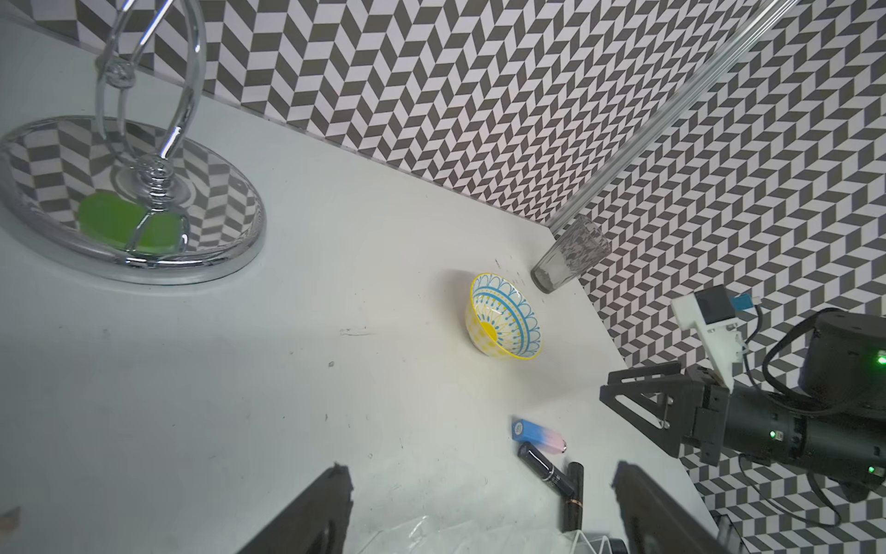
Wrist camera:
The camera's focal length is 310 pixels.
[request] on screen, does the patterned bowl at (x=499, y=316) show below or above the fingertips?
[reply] above
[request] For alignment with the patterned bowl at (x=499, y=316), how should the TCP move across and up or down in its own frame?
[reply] 4.3 cm to the right, then 13.5 cm down
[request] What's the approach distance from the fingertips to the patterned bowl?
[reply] around 32.4 cm
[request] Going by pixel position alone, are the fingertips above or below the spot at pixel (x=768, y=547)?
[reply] above
